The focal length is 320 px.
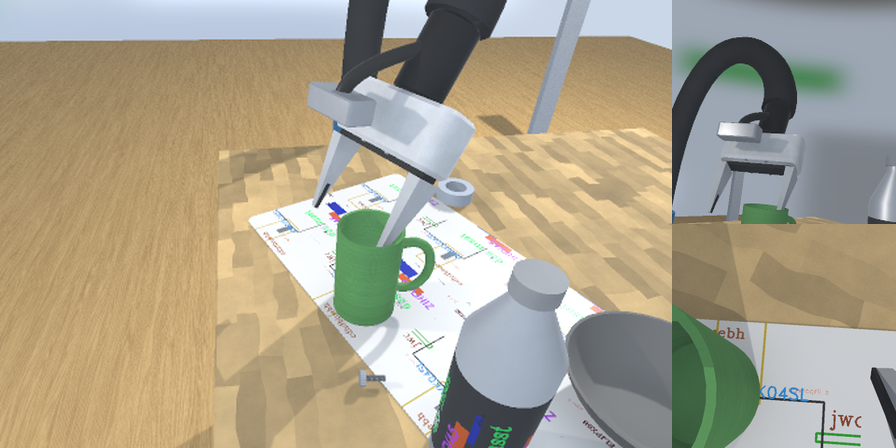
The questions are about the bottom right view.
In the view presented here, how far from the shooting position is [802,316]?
7.84 inches

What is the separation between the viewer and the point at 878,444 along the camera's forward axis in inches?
7.22

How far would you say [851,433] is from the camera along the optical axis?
0.18 meters

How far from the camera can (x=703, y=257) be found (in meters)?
0.21

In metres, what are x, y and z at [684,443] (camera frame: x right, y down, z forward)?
(-0.057, 0.062, 0.182)

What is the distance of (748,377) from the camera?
0.501 ft

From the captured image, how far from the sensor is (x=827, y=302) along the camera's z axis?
200 mm

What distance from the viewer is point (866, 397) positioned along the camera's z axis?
18.8 cm

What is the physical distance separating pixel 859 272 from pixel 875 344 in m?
0.05

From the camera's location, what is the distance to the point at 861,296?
20.0 cm

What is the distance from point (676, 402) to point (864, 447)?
11.4 centimetres

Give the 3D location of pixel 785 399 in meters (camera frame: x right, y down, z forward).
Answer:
(0.001, 0.038, 0.190)

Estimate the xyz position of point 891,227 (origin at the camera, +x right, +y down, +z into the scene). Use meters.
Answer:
(0.071, -0.072, 0.206)

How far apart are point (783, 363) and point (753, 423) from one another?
4.1 centimetres

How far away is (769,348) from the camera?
19.6 centimetres
